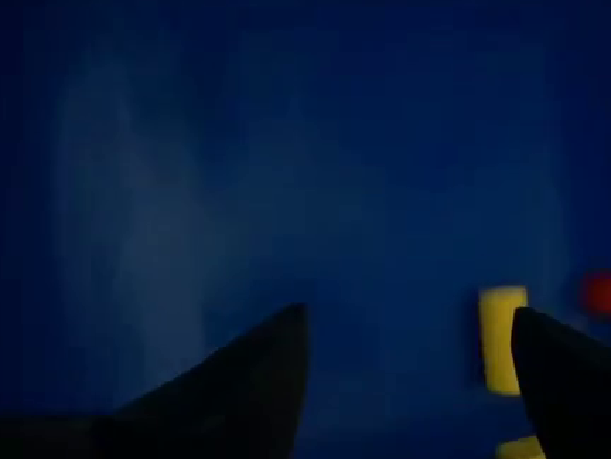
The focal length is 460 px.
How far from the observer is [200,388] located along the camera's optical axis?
66 mm

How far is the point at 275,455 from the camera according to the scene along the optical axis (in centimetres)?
8.2

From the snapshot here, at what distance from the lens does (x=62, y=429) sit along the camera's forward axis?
3.7 cm

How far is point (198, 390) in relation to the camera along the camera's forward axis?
6.5 centimetres

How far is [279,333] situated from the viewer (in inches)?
3.38

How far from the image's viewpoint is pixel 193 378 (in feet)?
0.23

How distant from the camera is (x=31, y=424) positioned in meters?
0.04

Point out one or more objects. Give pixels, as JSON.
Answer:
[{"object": "yellow block", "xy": [501, 337]}]

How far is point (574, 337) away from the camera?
0.08 m

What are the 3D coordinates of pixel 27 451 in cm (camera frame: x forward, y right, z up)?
(3.7, -2.1, -1.7)
